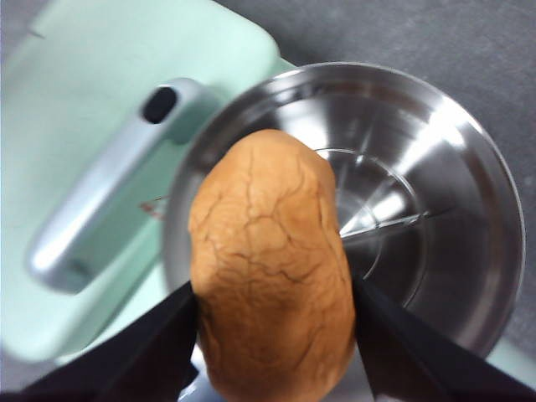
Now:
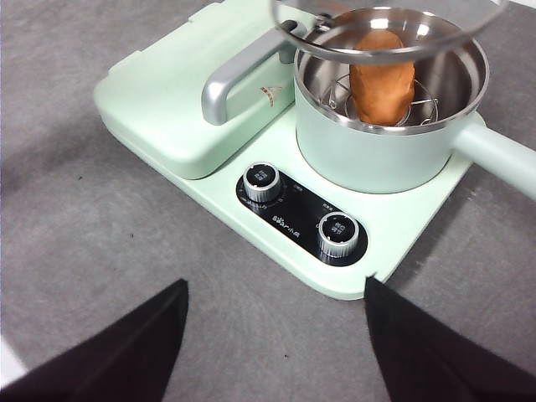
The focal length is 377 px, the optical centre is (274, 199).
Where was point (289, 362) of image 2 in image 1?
out of view
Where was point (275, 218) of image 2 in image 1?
out of view
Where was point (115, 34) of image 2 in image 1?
out of view
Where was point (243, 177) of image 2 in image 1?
hidden
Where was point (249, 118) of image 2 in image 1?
[128, 262]
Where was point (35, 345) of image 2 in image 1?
out of view
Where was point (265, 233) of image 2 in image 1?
out of view
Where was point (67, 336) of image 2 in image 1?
out of view
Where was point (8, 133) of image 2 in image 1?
out of view
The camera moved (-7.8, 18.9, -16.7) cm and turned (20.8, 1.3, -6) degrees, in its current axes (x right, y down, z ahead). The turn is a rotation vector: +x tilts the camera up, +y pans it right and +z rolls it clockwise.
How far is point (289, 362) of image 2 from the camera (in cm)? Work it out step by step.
Match in image 1: out of view, so can't triangulate
Depth: about 32.5 cm
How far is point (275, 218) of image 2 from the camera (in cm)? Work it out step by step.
Match in image 1: out of view, so can't triangulate
Depth: about 33.8 cm
